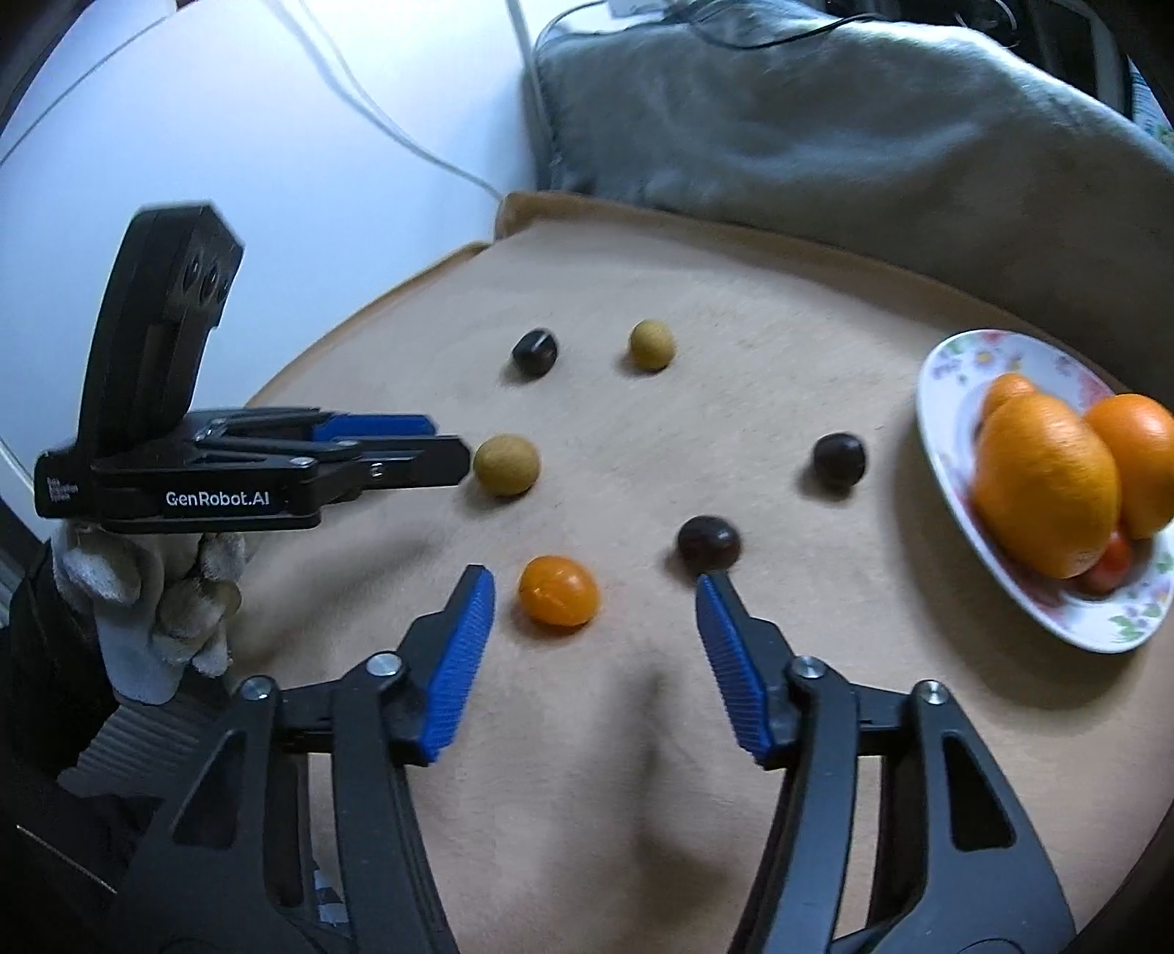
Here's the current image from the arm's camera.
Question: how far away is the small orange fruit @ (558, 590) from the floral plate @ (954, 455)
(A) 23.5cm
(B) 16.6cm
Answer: (B)

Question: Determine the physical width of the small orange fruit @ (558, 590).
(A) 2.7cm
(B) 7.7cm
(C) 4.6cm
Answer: (A)

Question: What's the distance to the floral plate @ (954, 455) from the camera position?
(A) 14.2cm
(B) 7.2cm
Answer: (A)

